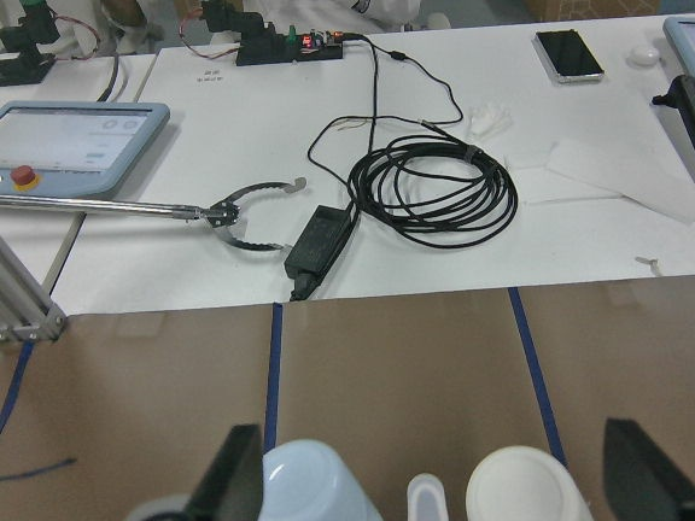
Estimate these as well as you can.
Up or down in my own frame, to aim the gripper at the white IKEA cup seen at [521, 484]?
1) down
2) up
1)

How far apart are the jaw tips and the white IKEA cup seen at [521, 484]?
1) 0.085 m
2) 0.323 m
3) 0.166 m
3)

